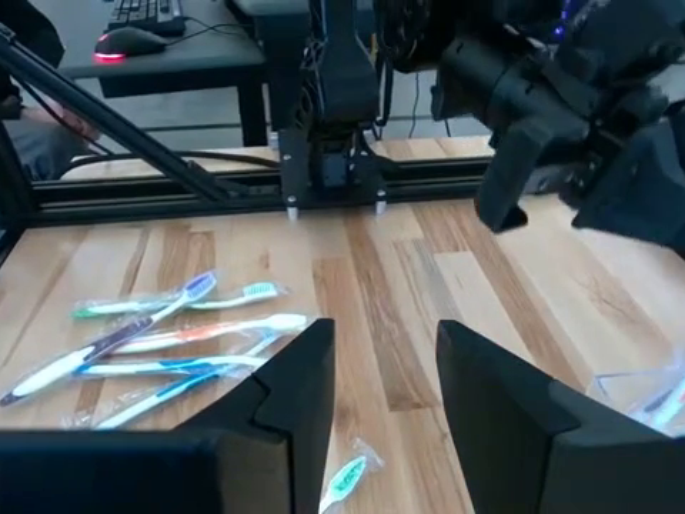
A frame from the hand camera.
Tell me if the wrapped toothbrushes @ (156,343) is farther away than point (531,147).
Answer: Yes.
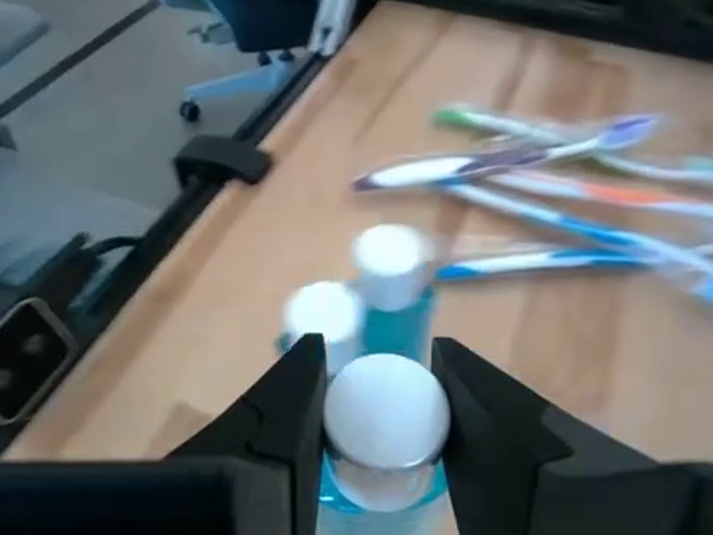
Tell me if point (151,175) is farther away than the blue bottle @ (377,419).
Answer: Yes.
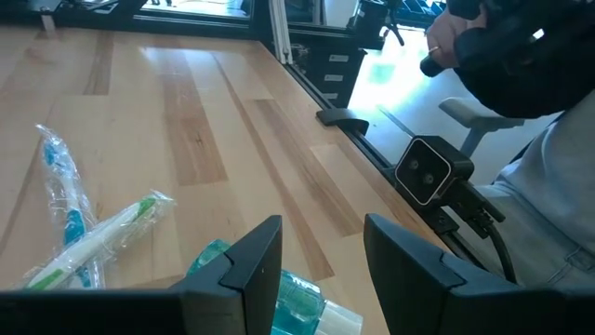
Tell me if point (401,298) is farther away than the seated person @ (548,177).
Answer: No.
